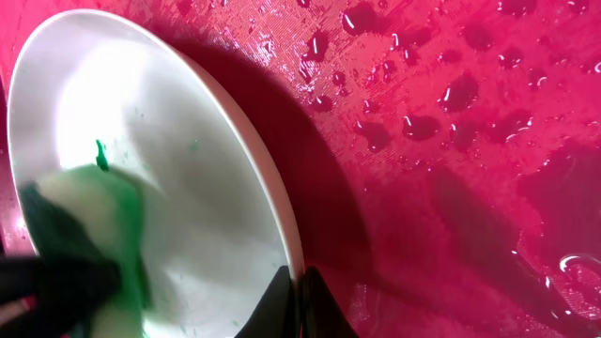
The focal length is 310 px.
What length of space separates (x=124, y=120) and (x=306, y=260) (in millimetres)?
99

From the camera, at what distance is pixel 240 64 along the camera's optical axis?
103 millimetres

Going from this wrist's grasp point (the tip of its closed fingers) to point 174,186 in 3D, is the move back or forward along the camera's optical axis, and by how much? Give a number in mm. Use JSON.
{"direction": "forward", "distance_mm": 31}

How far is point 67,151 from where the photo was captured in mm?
165

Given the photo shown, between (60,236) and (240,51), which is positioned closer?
(240,51)

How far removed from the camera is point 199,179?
0.118m

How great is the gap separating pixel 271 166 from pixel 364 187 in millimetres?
31

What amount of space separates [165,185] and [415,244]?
0.100m

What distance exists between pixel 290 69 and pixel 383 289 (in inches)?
2.93

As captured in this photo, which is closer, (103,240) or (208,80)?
(208,80)

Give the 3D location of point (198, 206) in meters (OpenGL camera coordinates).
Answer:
(-0.040, -0.015, -0.122)

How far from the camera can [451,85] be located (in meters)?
0.074

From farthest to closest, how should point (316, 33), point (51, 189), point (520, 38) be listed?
point (51, 189), point (316, 33), point (520, 38)

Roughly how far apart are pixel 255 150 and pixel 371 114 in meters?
0.037

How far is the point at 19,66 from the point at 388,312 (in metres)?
0.187

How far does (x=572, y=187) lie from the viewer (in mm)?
66

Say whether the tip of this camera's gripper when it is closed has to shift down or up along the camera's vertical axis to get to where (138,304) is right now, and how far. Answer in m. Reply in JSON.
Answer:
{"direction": "down", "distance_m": 0.031}

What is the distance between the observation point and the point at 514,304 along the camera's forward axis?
0.254 feet

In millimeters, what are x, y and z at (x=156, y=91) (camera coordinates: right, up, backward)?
(-56, 30, -119)

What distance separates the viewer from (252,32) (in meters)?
0.098

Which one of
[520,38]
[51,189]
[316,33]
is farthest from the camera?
[51,189]

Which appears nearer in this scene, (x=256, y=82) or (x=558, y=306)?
(x=558, y=306)

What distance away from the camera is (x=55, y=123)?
0.161 metres

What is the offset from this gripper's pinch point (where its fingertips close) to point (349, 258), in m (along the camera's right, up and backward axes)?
(0.017, 0.006, -0.004)

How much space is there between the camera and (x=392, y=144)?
84 mm

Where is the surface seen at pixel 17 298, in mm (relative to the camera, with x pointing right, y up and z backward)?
(-100, -47, -108)

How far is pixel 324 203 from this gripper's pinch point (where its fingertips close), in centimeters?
2.5
